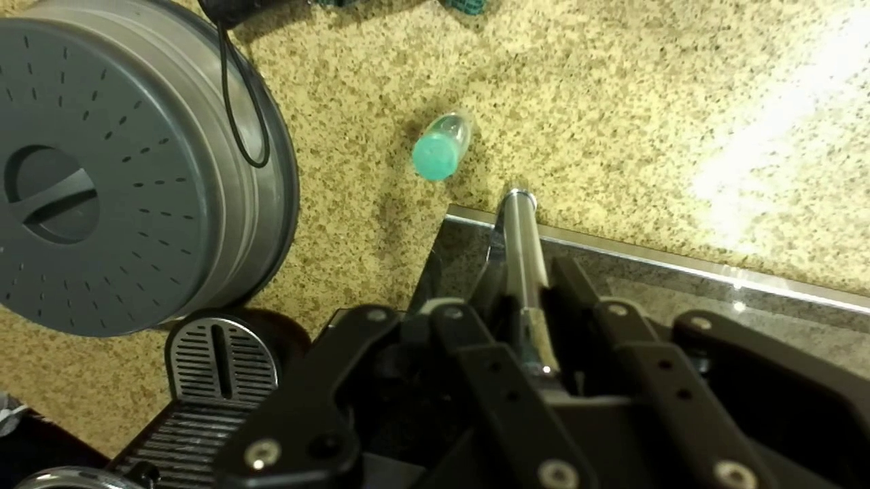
The real width of the teal-capped bottle at pixel (445, 140) is roughly 2.3 centimeters.
From the lens, the teal-capped bottle at pixel (445, 140) is about 25.0 centimeters away.
